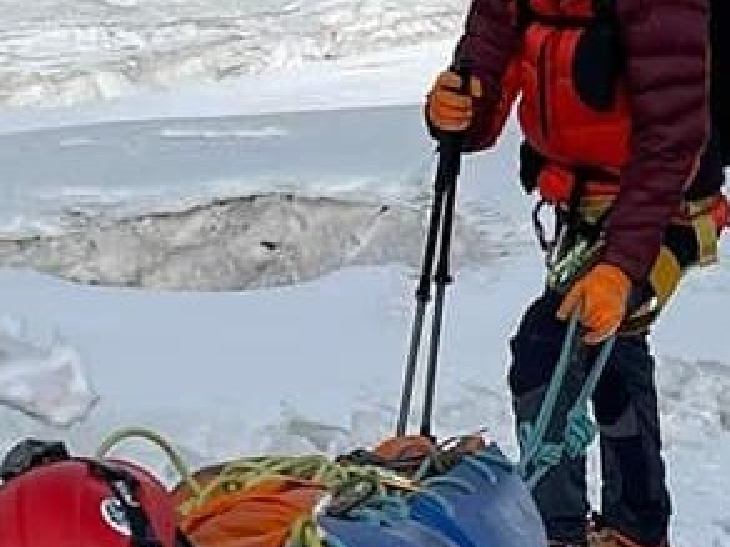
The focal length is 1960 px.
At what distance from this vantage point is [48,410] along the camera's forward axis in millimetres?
2362

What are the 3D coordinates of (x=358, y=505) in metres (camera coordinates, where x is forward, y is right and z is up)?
(2.88, -0.01, -0.34)

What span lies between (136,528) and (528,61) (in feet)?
6.81

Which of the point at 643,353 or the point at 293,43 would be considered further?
the point at 293,43

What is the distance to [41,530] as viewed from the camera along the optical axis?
2.10 m

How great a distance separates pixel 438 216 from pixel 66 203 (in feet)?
12.8

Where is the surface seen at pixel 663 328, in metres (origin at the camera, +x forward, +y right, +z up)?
(6.60, 1.00, -0.18)

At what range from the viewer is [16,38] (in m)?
18.3

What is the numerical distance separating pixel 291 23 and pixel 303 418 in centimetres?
1157

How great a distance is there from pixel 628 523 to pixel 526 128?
3.25 ft

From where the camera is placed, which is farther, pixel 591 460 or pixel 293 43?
pixel 293 43

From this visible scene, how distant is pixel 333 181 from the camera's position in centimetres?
821

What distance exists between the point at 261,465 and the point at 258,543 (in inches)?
13.3

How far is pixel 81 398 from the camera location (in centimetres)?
235

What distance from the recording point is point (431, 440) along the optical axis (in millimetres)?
3431

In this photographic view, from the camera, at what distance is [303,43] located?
16229mm

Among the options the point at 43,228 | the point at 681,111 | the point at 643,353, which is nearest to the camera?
the point at 681,111

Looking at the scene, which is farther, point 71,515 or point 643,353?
point 643,353

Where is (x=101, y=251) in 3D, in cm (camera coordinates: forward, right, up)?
(788, -106, 9)

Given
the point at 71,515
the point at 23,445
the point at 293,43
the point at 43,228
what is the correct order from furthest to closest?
the point at 293,43 → the point at 43,228 → the point at 23,445 → the point at 71,515

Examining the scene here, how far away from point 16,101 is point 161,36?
6.13ft

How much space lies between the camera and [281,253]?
8.18 metres

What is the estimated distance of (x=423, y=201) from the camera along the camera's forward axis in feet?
26.3
